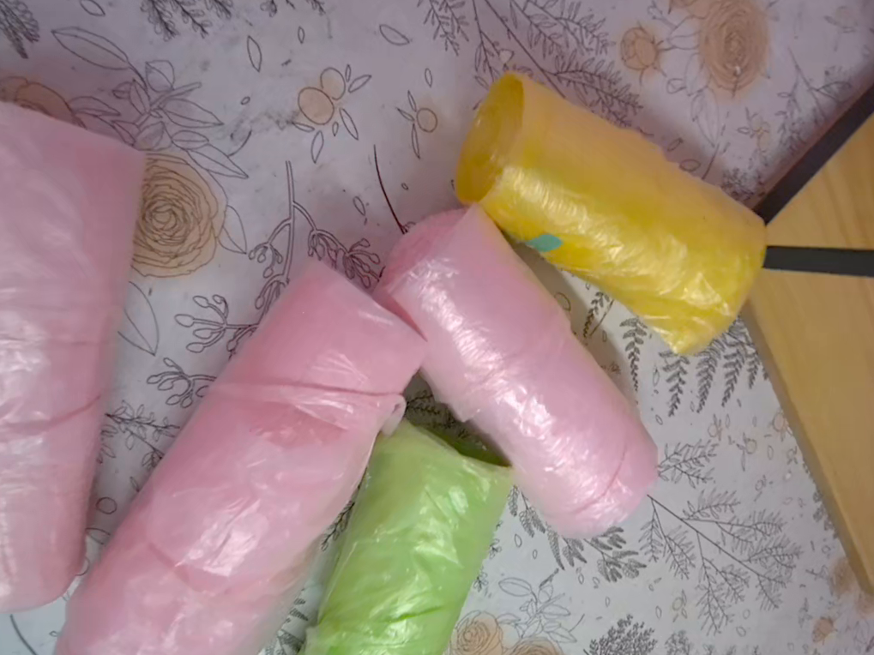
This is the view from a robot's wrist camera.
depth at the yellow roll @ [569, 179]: 209 millimeters
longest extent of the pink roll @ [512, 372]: 140 millimeters
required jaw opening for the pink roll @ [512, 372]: 52 millimeters
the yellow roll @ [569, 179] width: 57 millimeters
